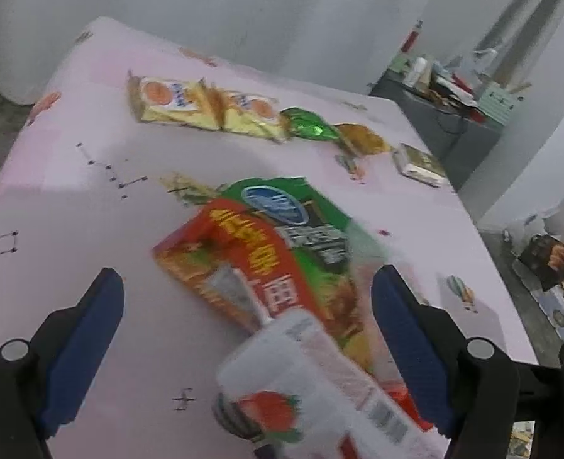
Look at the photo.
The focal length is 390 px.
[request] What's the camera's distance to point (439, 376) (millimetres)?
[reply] approximately 76 mm
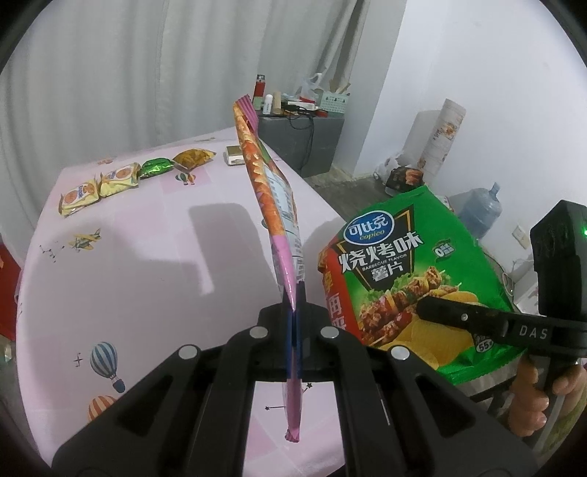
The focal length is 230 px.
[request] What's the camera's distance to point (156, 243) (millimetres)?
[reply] approximately 272 mm
